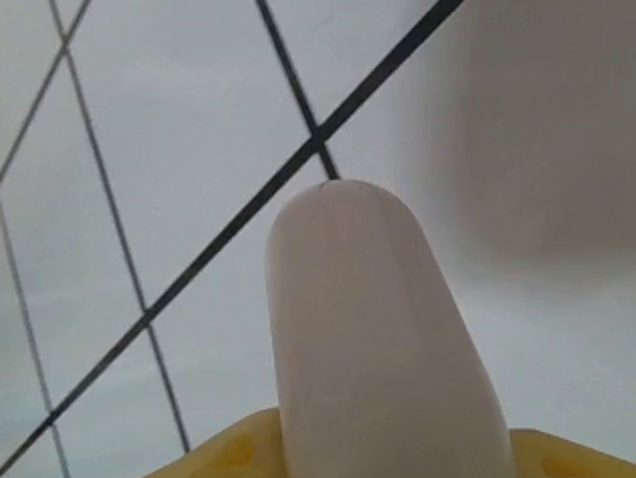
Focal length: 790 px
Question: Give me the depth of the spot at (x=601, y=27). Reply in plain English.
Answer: Measured from the camera, the spot at (x=601, y=27) is 11cm away.

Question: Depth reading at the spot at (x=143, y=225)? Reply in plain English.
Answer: The depth of the spot at (x=143, y=225) is 24cm.

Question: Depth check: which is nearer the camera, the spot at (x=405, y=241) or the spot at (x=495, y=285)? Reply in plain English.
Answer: In the depth comparison of the spot at (x=405, y=241) and the spot at (x=495, y=285), the closer one is the spot at (x=405, y=241).

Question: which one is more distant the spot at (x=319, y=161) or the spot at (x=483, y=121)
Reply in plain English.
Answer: Out of the spot at (x=319, y=161) and the spot at (x=483, y=121), the one further from the camera is the spot at (x=319, y=161).

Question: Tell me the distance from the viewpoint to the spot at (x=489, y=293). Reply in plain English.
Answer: In camera coordinates, the spot at (x=489, y=293) has a depth of 14cm.

